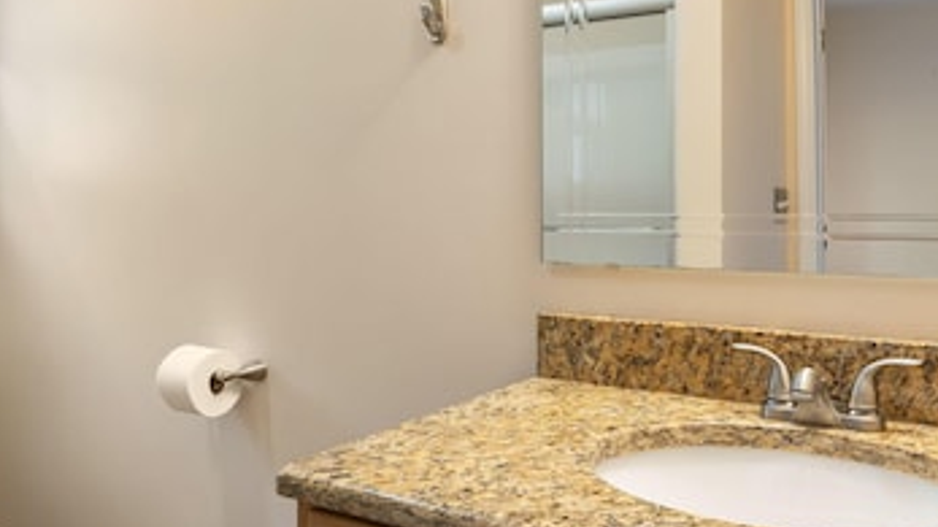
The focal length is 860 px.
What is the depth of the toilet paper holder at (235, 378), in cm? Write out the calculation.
Edges: (209, 384), (268, 369)
Actual size ≈ 12.0 cm
Size in the image = √((268 - 209)² + (384 - 369)²) = 61 px
Distance from the camera = focal length × actual size / size in the image = 860 × 12.0 / 61 = 169.2 cm
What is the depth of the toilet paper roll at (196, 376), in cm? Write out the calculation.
Edges: (156, 388), (241, 388)
Actual size ≈ 16.4 cm
Size in the image = 241 - 156 = 85 px
Distance from the camera = focal length × actual size / size in the image = 860 × 16.4 / 85 = 165.9 cm
